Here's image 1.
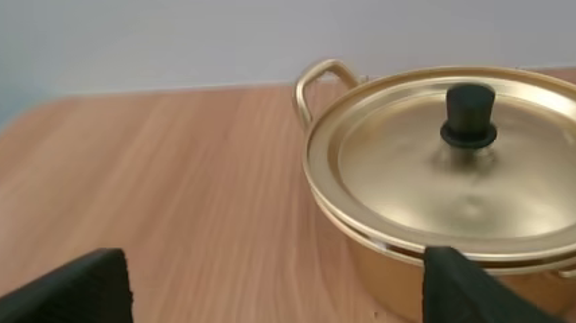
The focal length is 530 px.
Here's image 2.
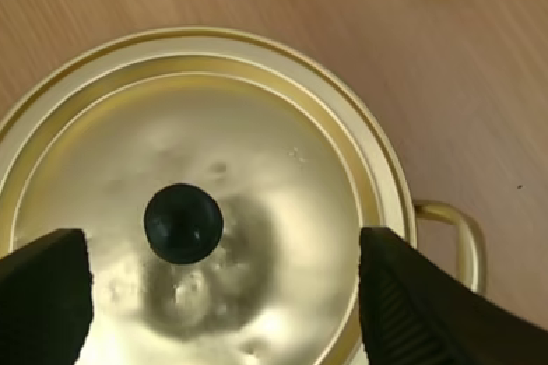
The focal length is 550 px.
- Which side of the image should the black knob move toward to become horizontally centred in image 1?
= left
